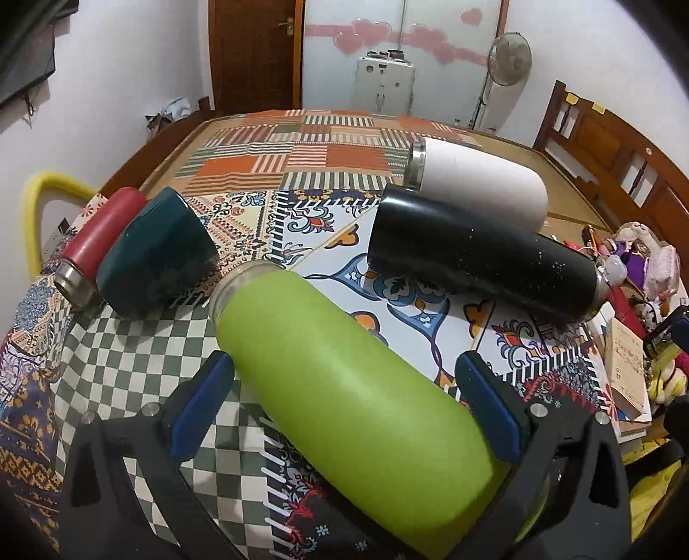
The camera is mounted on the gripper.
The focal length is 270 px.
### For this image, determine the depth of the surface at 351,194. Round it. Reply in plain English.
It's roughly 28 centimeters from the lens.

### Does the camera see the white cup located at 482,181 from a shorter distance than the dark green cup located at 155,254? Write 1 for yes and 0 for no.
0

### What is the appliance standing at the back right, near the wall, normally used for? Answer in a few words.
Blowing air to cool the room

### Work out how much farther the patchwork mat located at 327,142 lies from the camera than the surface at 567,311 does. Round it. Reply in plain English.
65 centimeters, approximately.

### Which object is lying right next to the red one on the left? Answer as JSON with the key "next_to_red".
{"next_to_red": "dark teal cup"}

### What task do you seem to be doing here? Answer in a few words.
Picking up the lime green container

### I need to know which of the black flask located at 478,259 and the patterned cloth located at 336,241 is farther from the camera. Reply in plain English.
The patterned cloth is farther.

